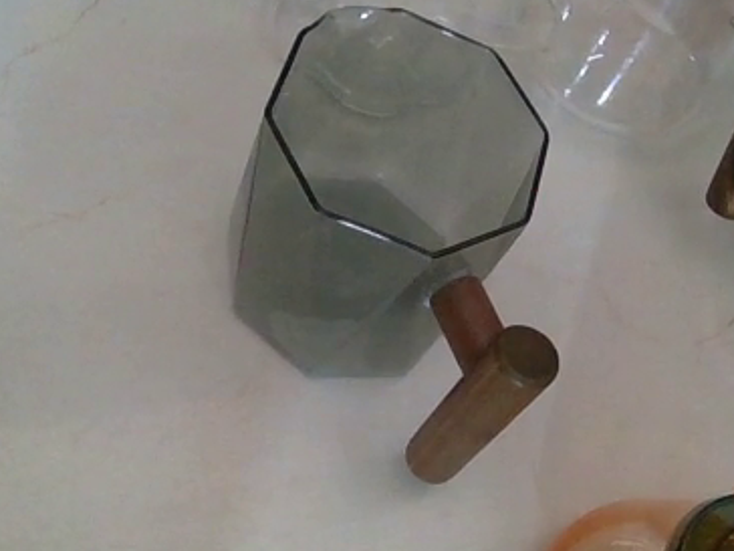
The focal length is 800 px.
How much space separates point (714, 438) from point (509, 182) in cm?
15.9

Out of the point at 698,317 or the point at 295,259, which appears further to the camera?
the point at 698,317

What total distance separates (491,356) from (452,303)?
2.5 centimetres

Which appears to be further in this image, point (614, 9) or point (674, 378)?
point (614, 9)

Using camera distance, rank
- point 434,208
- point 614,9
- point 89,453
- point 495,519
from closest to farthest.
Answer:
point 89,453, point 495,519, point 434,208, point 614,9

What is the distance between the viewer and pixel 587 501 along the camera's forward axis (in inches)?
11.51

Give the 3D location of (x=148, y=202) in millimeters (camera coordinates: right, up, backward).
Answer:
(-82, 27, -305)

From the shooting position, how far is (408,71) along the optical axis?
0.785 feet

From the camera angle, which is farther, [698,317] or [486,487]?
[698,317]

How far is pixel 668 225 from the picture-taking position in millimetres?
362

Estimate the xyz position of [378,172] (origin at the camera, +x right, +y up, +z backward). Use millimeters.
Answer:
(5, 41, -327)

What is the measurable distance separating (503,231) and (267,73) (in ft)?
0.532

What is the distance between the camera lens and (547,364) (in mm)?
207

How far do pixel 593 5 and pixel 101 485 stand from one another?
1.078 feet

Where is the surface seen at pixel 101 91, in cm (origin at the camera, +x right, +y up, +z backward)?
(-10.3, 7.1, -32.2)

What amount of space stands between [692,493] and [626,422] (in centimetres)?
3.8

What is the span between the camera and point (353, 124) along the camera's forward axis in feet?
0.918

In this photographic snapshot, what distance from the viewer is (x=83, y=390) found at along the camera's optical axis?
268 millimetres

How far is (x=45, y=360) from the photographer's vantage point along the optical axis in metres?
0.270

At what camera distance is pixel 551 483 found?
0.958 feet

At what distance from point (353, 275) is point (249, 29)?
0.170 m

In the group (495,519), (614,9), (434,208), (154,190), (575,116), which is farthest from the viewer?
(614,9)

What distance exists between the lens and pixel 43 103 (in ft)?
1.027
